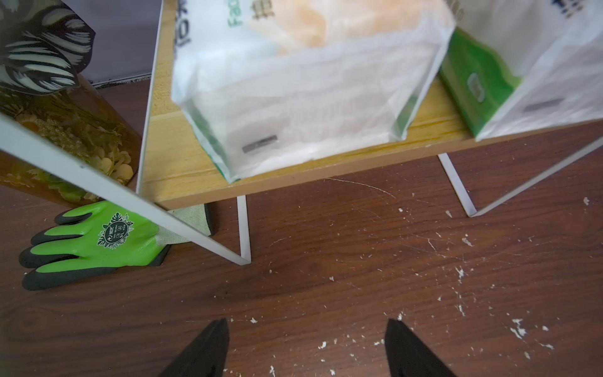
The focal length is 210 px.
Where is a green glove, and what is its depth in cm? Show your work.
Location: (101, 238)
Edge pixels: (93, 203), (107, 273)
Apparent size = √((107 − 93)² + (273 − 203)²) = 71 px
Actual size ≈ 9.0 cm
Depth = focal length × actual size ÷ apparent size = 210 × 9.0 ÷ 71 = 26.6 cm
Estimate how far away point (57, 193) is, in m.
0.274
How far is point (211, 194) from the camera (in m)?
0.113
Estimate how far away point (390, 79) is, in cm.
7.6
